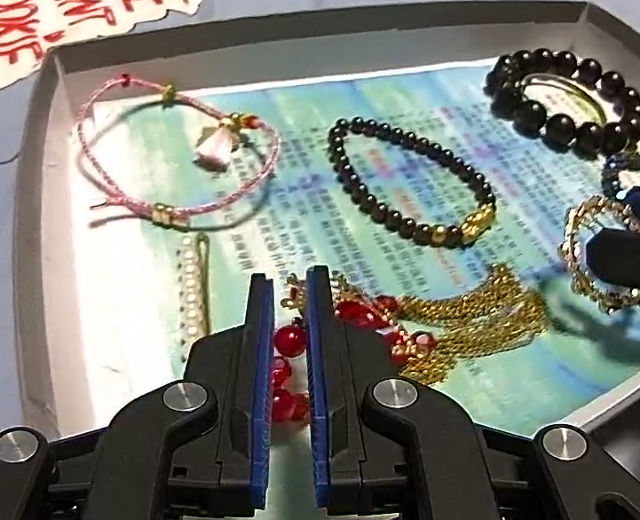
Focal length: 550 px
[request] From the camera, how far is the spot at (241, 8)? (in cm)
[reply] 28
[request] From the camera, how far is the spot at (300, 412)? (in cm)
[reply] 13
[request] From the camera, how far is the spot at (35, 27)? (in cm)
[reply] 24
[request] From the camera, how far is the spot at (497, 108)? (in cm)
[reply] 24
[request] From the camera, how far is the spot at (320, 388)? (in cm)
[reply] 9
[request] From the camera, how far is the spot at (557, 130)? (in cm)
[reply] 22
